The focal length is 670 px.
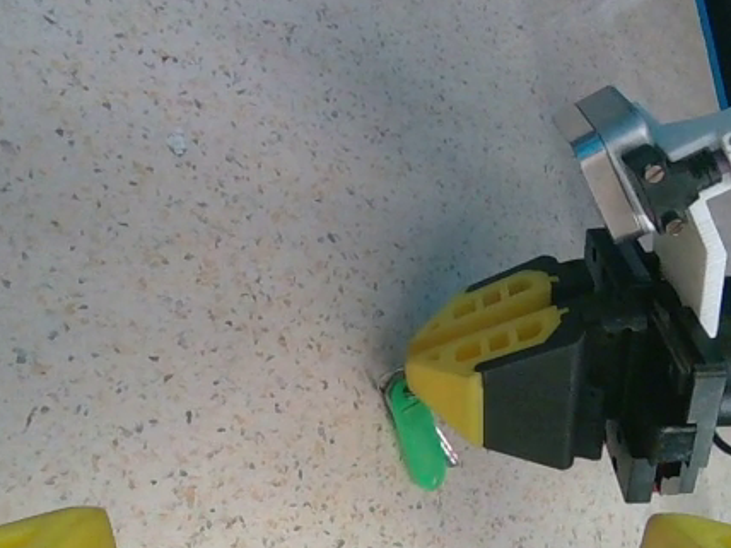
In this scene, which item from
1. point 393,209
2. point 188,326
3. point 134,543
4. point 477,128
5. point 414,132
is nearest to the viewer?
point 134,543

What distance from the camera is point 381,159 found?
0.309 meters

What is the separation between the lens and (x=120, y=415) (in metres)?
0.198

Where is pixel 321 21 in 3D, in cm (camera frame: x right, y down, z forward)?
(-2.0, -11.3, 30.2)

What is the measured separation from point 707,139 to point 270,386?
6.32 inches

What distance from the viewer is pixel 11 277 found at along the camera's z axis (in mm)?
186

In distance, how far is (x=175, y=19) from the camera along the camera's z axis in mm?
246

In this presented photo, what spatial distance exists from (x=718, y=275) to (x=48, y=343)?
0.672 ft

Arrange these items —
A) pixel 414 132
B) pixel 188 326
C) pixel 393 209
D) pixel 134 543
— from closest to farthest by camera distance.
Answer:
pixel 134 543 < pixel 188 326 < pixel 393 209 < pixel 414 132

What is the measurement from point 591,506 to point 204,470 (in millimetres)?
243

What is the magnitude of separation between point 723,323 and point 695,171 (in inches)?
2.64

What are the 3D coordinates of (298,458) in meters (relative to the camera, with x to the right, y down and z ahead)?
(-0.024, 0.067, 0.238)

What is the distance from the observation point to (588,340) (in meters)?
0.225

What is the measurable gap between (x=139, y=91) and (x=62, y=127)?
0.032 m

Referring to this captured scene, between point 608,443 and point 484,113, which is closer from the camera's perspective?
point 608,443

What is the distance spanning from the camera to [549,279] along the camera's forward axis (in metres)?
0.259

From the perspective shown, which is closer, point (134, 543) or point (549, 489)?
point (134, 543)

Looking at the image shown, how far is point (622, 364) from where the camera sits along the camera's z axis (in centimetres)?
22.7

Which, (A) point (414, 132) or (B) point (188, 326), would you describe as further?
(A) point (414, 132)

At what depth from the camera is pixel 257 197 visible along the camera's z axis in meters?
0.254

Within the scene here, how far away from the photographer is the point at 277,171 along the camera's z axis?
0.865 ft

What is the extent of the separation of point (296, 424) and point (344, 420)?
0.076ft

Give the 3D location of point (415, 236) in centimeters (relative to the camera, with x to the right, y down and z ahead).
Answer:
(2.4, -1.7, 31.3)
